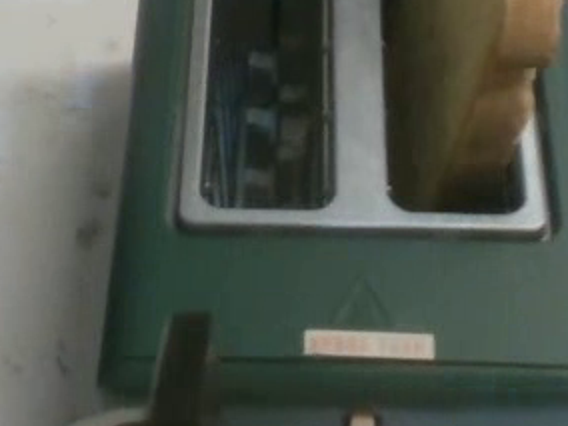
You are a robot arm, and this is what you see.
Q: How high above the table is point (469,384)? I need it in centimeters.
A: 15.9 cm.
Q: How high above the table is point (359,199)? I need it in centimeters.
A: 16.1 cm.
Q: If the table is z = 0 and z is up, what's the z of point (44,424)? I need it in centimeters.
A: 0.0 cm.
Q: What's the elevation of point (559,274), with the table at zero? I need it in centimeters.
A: 16.1 cm.
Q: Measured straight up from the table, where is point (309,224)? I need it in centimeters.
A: 16.1 cm.
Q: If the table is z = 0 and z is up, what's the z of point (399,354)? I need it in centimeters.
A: 16.1 cm.
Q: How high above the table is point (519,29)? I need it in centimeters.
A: 20.0 cm.
